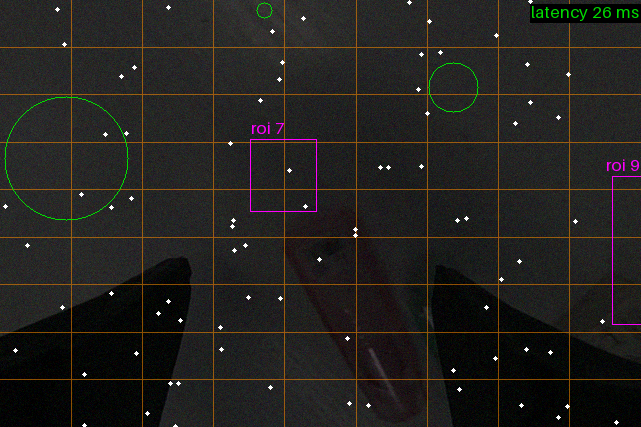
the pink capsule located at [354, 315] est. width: 26 mm
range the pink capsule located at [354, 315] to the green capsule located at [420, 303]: 24 mm
